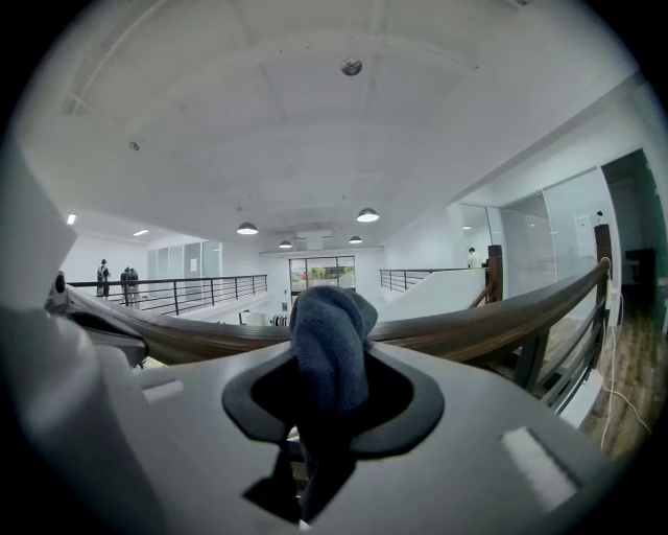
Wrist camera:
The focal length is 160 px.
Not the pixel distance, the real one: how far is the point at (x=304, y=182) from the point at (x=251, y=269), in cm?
Around 476.3 cm.
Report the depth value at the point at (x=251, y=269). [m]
That's 6.664 m.
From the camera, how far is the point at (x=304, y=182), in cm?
393.8 cm from the camera.
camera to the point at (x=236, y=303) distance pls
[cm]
Close to 488.3 cm.
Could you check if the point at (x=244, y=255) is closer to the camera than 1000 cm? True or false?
true
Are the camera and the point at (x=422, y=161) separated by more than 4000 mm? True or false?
false
